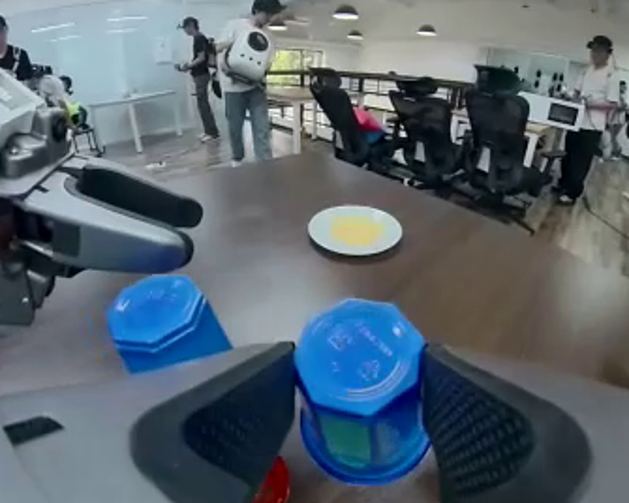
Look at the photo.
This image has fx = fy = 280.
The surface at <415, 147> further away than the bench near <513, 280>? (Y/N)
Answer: Y
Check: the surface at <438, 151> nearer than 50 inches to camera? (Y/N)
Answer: N
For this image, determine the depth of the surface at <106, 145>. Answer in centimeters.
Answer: 419.1 centimeters
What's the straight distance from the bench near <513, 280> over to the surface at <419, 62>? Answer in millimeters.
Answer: 5536 millimeters
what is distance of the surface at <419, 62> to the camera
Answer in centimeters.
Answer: 428.3 centimeters
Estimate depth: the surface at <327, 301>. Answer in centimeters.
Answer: 34.6 centimeters
